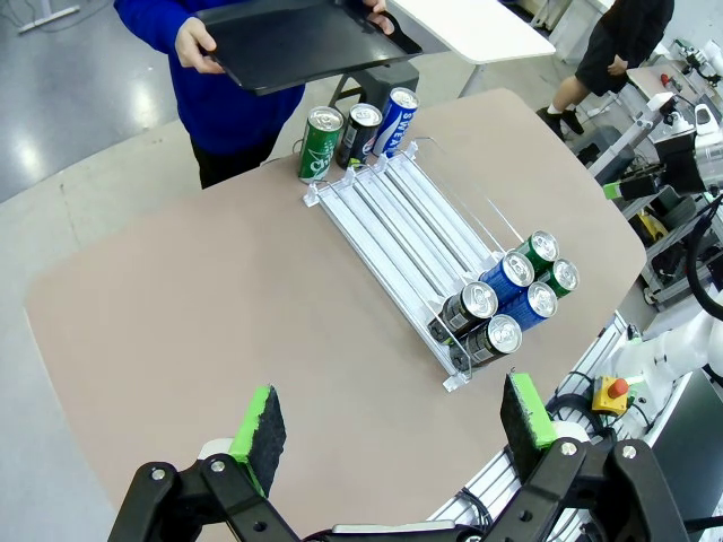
Would a ruler show the green can located at (324, 121) as wider than 3.2in? no
How far away does the black tray sit from the point where this was shot? Reply in plain English. Somewhere near 24.0in.
